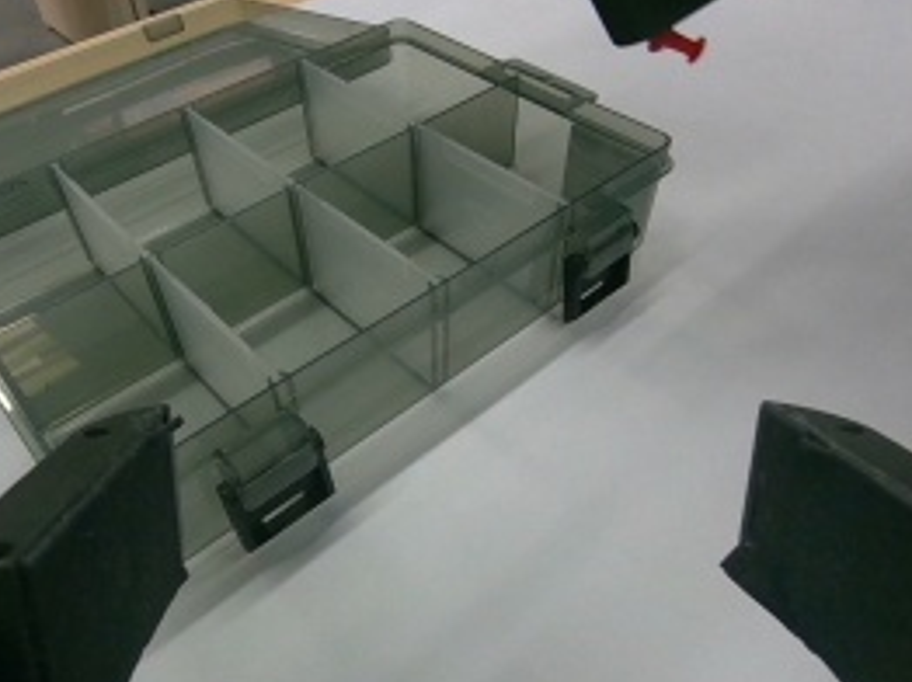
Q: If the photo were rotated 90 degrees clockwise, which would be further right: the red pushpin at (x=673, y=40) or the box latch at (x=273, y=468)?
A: the red pushpin
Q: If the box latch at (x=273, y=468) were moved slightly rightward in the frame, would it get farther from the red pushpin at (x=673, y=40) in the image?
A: no
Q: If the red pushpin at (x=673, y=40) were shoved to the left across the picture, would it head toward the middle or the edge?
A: the middle
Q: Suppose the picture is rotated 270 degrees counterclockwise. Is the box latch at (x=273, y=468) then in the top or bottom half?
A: top
